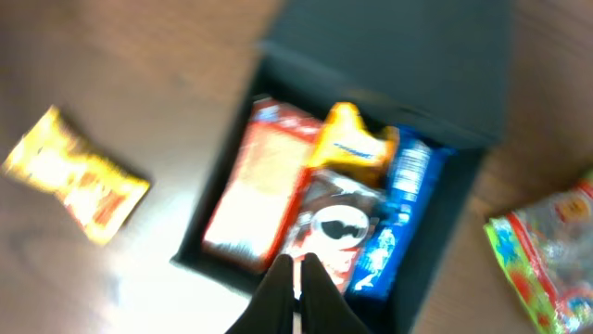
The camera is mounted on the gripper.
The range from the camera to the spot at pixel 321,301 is 2.6 inches.
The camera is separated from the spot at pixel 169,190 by 12.2 inches.
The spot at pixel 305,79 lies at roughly 9.7 inches from the camera.
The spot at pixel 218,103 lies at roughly 12.0 inches from the camera.
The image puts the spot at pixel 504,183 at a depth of 12.0 inches.
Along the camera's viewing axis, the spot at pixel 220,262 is 10.3 inches out.
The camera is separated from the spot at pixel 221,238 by 10.1 inches.
